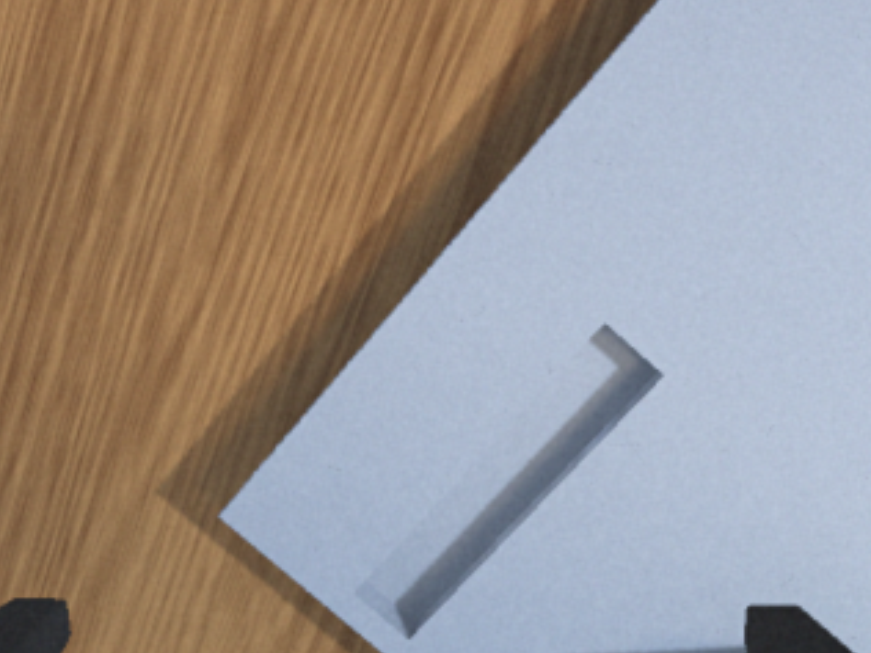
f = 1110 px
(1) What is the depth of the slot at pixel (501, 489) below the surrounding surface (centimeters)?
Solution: 1.0 centimetres
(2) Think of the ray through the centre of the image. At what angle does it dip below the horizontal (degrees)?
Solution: 74 deg
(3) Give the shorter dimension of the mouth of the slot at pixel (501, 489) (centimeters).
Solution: 2.0 centimetres
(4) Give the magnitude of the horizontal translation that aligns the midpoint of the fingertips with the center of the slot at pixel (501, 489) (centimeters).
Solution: 5.2 centimetres
